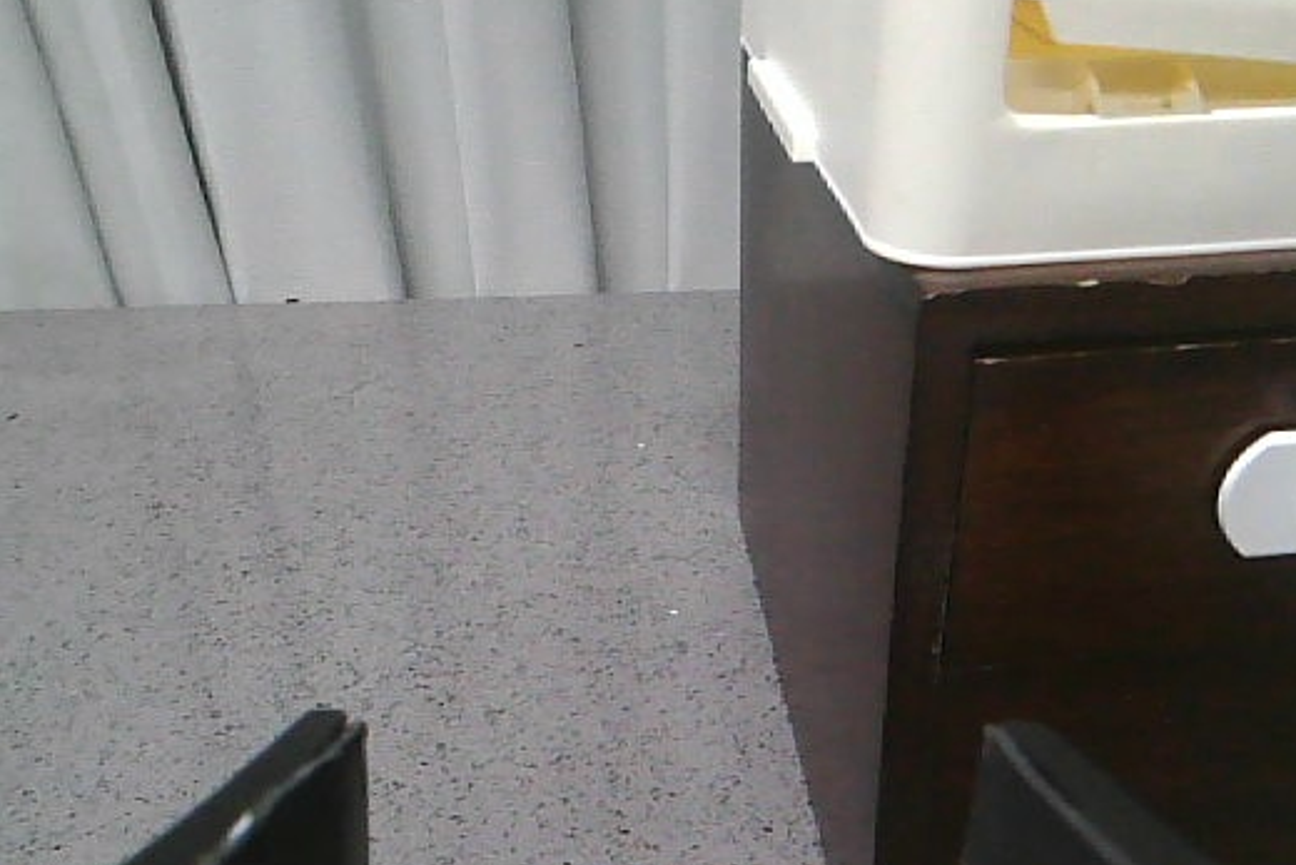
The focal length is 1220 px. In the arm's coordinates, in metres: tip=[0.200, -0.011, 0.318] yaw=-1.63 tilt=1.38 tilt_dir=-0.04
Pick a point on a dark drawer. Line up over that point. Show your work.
Dark drawer: at (1172, 554)
Going straight down, the gripper lands: below the picture
Error right in the picture ≈ 0.106 m
Error up in the picture ≈ 0.134 m
Picture right, in the arm's axes = (cos(yaw), sin(yaw)) = (cos(-1.63), sin(-1.63)) = (-0.059, -0.998)
Picture up, in the arm's axes = (-sin(yaw), cos(yaw)) = (0.998, -0.059)
Move = error right * picture right + error up * picture up = 0.106 * (-0.059, -0.998) + 0.134 * (0.998, -0.059) = (0.127, -0.114) m
Target = tip + move = (0.200, -0.011) + (0.127, -0.114) = (0.327, -0.125) m
Distance to move = sqrt(0.127^2 + (-0.114)^2) = 0.171 m
Lined up already (within 0.02 m)? 0.171 >= 0.02, so no
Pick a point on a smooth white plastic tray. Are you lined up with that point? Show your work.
Smooth white plastic tray: at (948, 130)
Going straight down, the gripper lands: below the picture
Error right in the picture ≈ 0.052 m
Error up in the picture ≈ 0.146 m
Picture right, in the arm's axes = (cos(yaw), sin(yaw)) = (cos(-1.63), sin(-1.63)) = (-0.059, -0.998)
Picture up, in the arm's axes = (-sin(yaw), cos(yaw)) = (0.998, -0.059)
Move = error right * picture right + error up * picture up = 0.052 * (-0.059, -0.998) + 0.146 * (0.998, -0.059) = (0.143, -0.061) m
Target = tip + move = (0.200, -0.011) + (0.143, -0.061) = (0.343, -0.072) m
Distance to move = sqrt(0.143^2 + (-0.061)^2) = 0.155 m
Lined up (within 0.02 m)? 0.155 >= 0.02, so no
